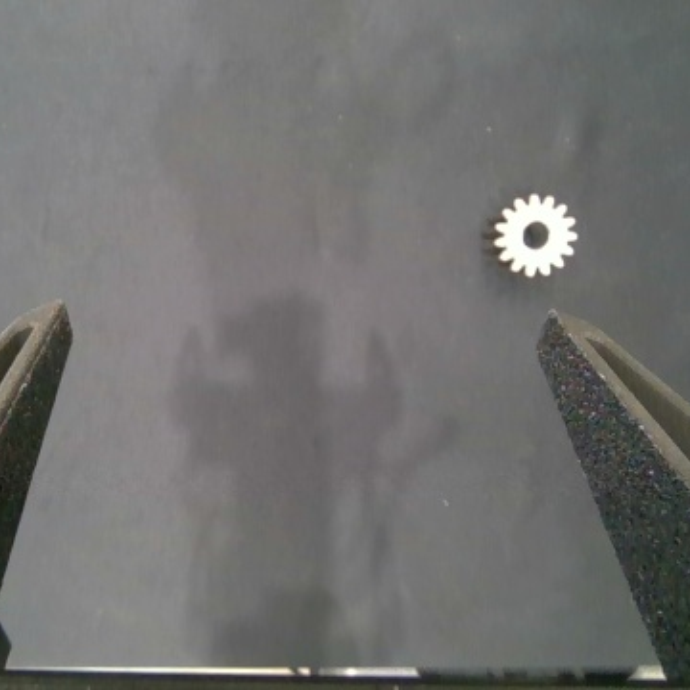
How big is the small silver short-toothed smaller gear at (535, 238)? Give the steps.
Real size ≈ 4.2 cm
Endpoints: (535, 194), (535, 273)
Apparent size = 273 − 194 = 79 px
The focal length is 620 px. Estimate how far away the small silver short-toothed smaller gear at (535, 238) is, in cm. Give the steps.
Depth = focal length × real size ÷ apparent size = 620 × 4.2 ÷ 79 = 33.0 cm
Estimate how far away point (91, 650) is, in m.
0.391
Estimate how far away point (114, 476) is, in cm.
38.0
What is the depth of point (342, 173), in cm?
35.7
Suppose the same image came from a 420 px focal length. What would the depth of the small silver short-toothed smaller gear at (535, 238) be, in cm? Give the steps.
Depth = focal length × real size ÷ apparent size = 420 × 4.2 ÷ 79 = 22.3 cm
